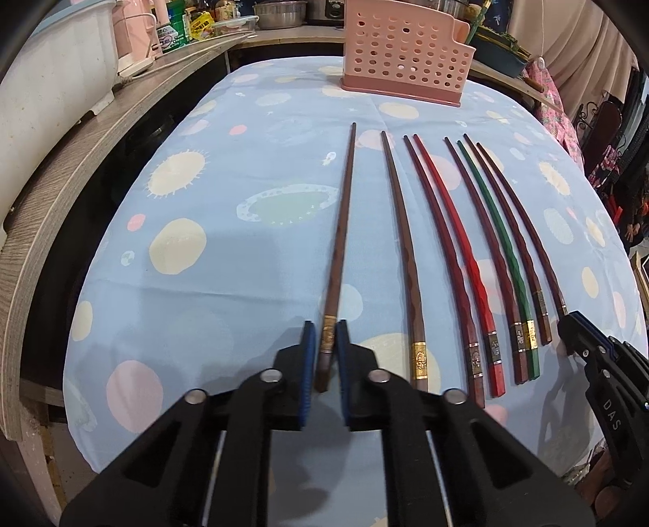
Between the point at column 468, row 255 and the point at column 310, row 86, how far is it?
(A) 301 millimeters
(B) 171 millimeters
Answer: (A)
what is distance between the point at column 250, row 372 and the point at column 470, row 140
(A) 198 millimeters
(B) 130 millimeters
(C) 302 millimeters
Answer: (C)
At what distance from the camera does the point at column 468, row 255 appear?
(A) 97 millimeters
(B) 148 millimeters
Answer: (B)
